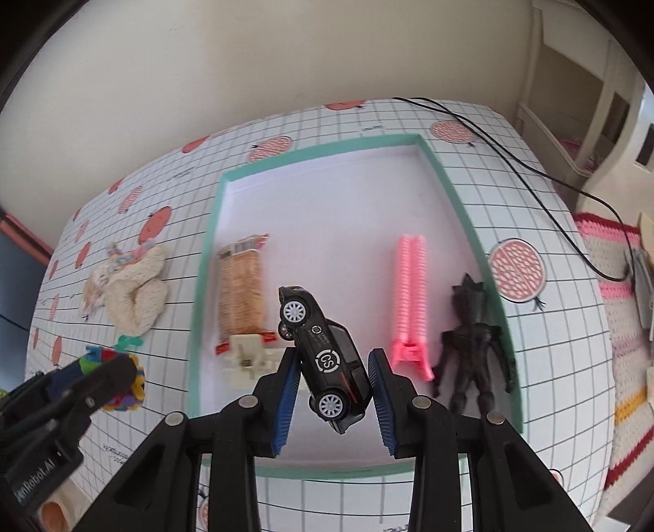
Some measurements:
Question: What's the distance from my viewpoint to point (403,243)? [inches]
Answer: 7 inches

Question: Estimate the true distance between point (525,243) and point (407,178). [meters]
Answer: 0.14 meters

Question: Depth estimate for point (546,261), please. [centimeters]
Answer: 17 centimeters

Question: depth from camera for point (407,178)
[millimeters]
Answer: 231 millimeters

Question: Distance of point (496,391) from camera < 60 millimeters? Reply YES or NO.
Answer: NO

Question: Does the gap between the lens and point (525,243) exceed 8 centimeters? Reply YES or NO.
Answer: YES

